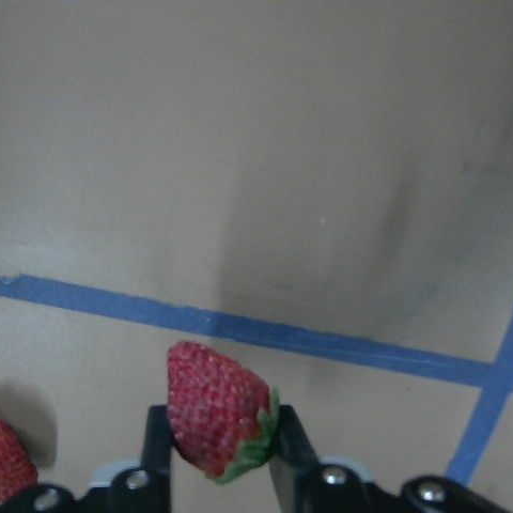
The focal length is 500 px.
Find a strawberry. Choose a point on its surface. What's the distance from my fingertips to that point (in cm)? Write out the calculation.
Where the fingertips would meet: at (220, 436), depth ≈ 16.0 cm
Strawberry: at (222, 410), depth ≈ 13.0 cm
Forward = object depth - fingertip depth = 13.0 - 16.0 = -3.0 cm
Right of the fingertips ≈ -0.2 cm
Down from the fingertips ≈ -1.8 cm
Straight-line distance = sqrt(forward^2 + right^2 + down^2) = sqrt((-3.0)^2 + (-0.2)^2 + (-1.8)^2) = 3.5 cm
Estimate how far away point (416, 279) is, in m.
0.166
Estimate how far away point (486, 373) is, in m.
0.174
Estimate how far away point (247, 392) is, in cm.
13.4
